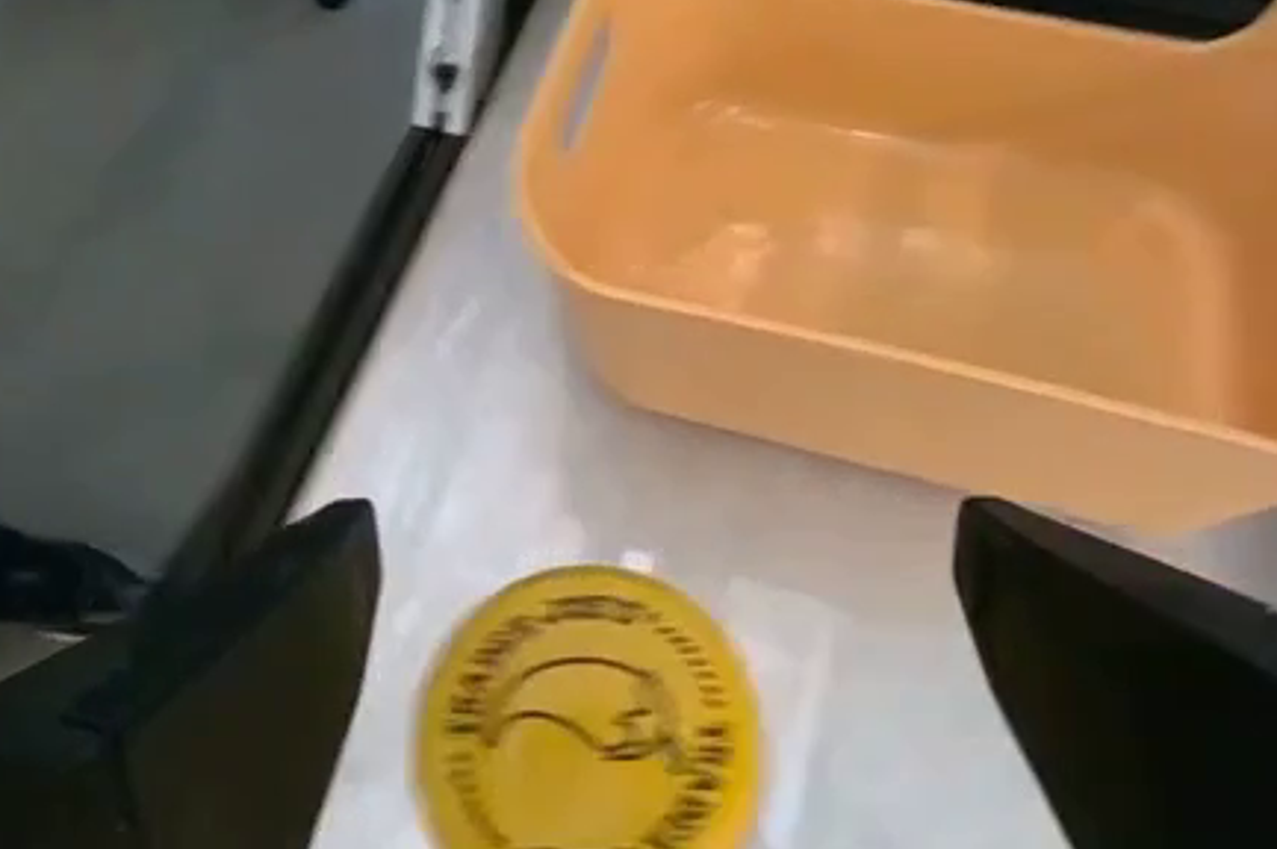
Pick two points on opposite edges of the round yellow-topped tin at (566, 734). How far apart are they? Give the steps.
Real span ≈ 4.7 cm
Opposite edges: (417, 734), (759, 734)
Span in the image = 759 − 417 = 342 px
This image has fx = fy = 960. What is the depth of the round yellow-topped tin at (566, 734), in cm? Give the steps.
Distance from the camera = focal length × real span / span in the image = 960 × 4.7 / 342 = 13.2 cm
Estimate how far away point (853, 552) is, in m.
0.25
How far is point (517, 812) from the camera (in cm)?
12.7
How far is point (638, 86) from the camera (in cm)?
28.0
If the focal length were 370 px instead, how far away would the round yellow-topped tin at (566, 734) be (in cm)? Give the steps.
Distance from the camera = focal length × real span / span in the image = 370 × 4.7 / 342 = 5.1 cm
